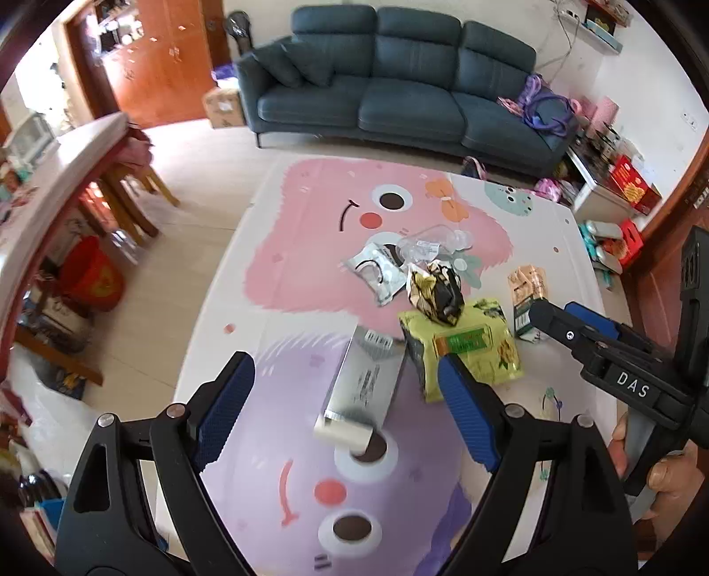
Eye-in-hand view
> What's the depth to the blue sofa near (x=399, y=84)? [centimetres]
157 centimetres
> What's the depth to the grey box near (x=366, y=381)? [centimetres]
27 centimetres
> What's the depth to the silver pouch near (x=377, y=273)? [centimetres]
36 centimetres
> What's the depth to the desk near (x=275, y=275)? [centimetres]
36 centimetres
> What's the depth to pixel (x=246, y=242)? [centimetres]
39 centimetres
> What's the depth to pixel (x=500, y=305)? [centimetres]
34 centimetres
